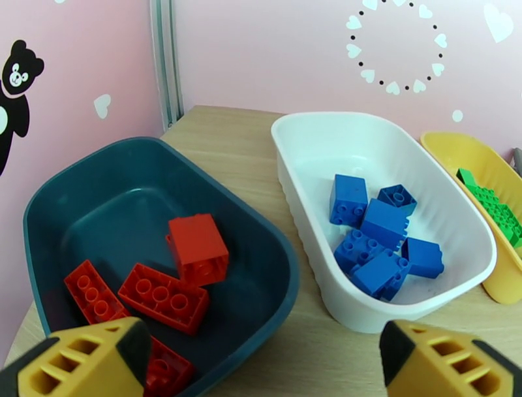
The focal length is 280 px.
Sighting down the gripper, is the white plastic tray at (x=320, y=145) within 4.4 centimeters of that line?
no

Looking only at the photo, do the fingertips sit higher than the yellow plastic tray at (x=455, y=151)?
No.

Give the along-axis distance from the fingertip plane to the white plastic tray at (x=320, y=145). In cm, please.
26 centimeters along the approach axis.

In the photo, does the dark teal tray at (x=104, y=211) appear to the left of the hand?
yes

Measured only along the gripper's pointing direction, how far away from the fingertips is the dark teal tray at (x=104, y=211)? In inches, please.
About 7 inches along the axis.

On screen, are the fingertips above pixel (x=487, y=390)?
Yes.

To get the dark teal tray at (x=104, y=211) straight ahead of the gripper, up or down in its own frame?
Move down.

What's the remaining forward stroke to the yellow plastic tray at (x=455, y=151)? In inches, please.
Something like 10 inches.

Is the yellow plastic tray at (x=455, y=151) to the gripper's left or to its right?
Should be right.

